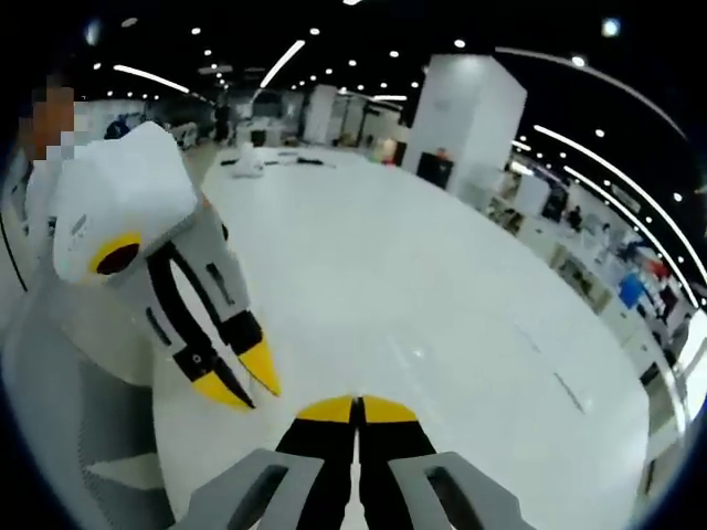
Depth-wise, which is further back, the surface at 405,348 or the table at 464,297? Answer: table at 464,297
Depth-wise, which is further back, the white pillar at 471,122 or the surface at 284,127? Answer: surface at 284,127
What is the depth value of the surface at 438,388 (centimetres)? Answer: 25.0
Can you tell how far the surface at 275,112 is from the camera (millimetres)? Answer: 3662
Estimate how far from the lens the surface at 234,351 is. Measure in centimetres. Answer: 12.6
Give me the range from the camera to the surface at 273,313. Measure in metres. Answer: 0.289
